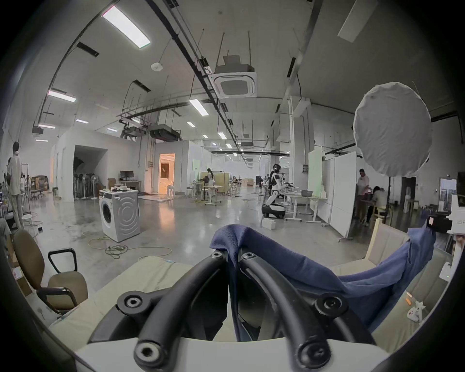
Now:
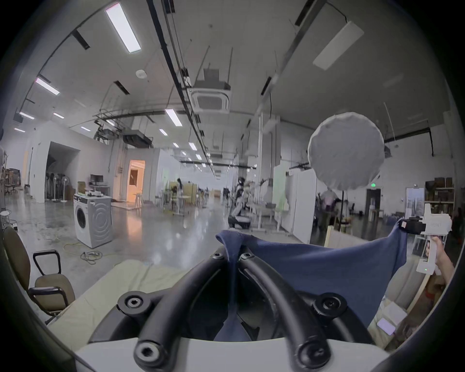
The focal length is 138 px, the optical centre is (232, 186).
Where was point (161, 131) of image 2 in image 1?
[189, 123]
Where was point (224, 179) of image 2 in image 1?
[256, 167]
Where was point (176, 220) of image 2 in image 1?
[208, 210]
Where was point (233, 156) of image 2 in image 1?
[264, 143]
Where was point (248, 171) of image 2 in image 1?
[280, 158]
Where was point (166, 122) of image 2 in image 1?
[192, 113]
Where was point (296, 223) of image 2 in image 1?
[334, 212]
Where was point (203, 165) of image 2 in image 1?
[234, 154]
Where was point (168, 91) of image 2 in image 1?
[189, 82]
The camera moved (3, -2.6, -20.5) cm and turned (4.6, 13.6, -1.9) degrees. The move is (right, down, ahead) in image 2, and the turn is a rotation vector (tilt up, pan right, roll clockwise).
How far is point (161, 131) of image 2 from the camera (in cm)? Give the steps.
Match in image 1: (189, 123)
Lens distortion: too large to triangulate
Depth by eye ≈ 695.2 cm
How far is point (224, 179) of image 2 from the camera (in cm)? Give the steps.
Match in image 1: (256, 167)
Lens distortion: small
Corrected for the turn = (256, 167) rotated by (-4.6, -13.6, 1.9) degrees = (223, 179)
Shift in x = 223 − 224 = -1 px, too small to triangulate
Depth by eye ≈ 811.8 cm
